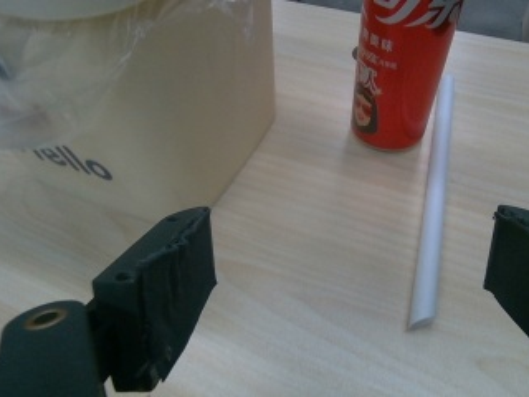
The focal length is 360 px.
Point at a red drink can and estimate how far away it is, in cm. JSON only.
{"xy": [409, 27], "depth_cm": 19.5}
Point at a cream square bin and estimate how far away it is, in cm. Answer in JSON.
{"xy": [156, 161], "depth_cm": 18.3}
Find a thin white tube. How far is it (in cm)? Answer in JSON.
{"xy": [424, 301], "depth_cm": 18.8}
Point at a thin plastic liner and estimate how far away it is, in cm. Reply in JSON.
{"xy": [45, 65], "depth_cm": 13.2}
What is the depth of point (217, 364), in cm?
17.6
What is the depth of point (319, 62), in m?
0.35
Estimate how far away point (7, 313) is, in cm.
19.0
